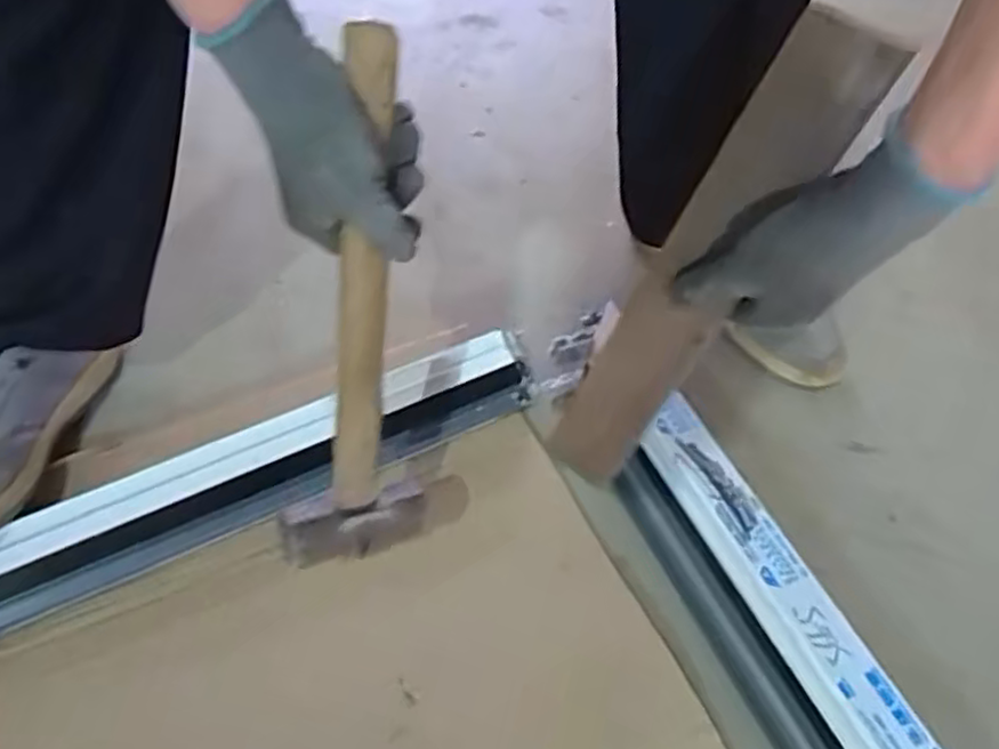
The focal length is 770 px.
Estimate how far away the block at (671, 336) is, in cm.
51.4
